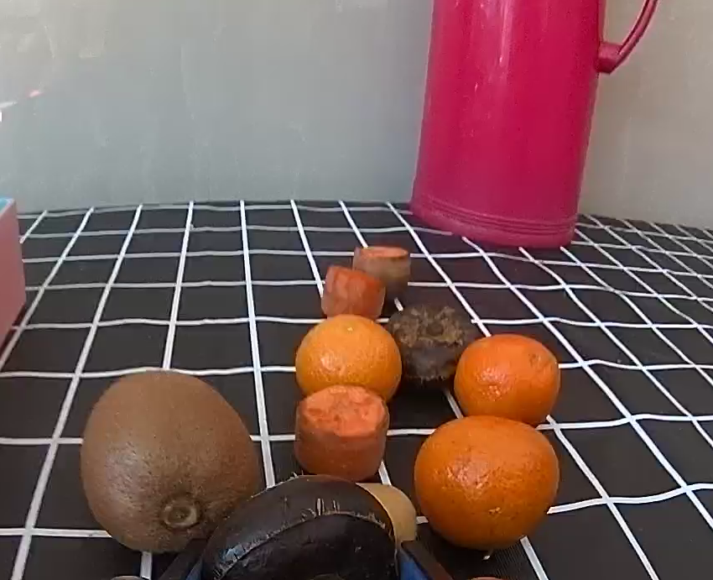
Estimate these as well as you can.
The image puts the spot at pixel (x=681, y=297) at a depth of 0.398 m.
In this photo, of the spot at pixel (x=62, y=525) and the spot at pixel (x=100, y=347), the one closer to the camera is the spot at pixel (x=62, y=525).
The actual distance between the spot at pixel (x=617, y=172) and the spot at pixel (x=538, y=474) is close to 0.488 m.
The distance between the lens and the spot at pixel (x=617, y=172) is 0.572 m.
The distance between the lens and the spot at pixel (x=173, y=110) is 0.479 m.
The distance separating the spot at pixel (x=504, y=498) and the spot at pixel (x=62, y=525) is roughly 0.130 m.
In this image, the depth of the spot at pixel (x=504, y=498) is roughly 0.157 m.
